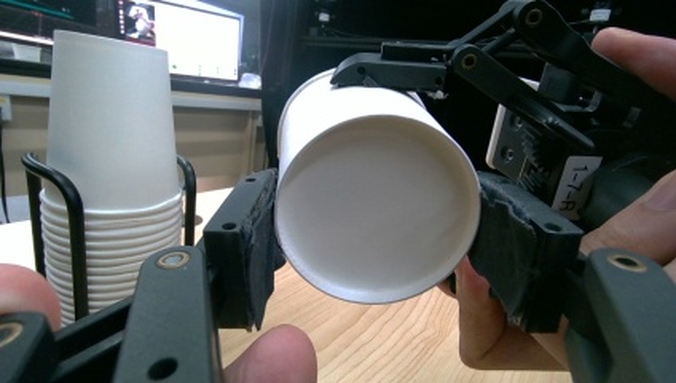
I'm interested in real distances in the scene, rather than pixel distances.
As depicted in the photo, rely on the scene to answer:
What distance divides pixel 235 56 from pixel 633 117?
90.12 inches

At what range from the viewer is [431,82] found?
0.443ft

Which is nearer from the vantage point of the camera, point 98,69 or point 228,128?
point 98,69

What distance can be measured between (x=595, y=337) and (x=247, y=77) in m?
2.181

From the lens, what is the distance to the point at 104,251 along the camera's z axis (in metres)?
0.189

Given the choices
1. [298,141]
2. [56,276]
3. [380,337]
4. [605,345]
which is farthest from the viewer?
[380,337]

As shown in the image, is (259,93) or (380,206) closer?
(380,206)

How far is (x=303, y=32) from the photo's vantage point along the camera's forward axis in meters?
1.395

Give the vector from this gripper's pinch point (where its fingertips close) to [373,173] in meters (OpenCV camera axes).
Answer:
(0.000, -0.007, -0.020)

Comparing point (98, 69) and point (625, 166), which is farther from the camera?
point (98, 69)

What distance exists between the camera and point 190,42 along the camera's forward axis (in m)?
1.910

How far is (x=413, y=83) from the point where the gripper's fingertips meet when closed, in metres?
0.055

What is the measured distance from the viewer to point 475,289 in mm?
131

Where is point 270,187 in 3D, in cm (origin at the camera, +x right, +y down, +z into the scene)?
(-1.9, -0.1, 9.8)

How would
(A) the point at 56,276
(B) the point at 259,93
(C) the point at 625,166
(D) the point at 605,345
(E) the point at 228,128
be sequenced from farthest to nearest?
(E) the point at 228,128 > (B) the point at 259,93 > (A) the point at 56,276 > (C) the point at 625,166 > (D) the point at 605,345

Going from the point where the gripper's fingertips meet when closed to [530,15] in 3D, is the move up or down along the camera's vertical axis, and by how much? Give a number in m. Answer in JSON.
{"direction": "up", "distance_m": 0.064}

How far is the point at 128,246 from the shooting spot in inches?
7.68

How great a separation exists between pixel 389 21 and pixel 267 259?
128.7cm

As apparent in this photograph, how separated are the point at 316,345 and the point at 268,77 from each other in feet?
4.561

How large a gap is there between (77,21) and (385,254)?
1.963 meters

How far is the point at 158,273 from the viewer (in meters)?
0.064

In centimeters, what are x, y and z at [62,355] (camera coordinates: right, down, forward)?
(-4.8, 2.9, 6.0)

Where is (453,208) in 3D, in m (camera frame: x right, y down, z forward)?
(0.031, 0.004, 0.094)

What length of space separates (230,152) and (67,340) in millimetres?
1962

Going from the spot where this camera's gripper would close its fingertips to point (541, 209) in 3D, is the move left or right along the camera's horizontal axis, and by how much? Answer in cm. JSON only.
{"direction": "right", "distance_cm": 3.7}

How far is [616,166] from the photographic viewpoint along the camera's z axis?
125 millimetres

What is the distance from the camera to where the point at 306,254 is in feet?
0.315
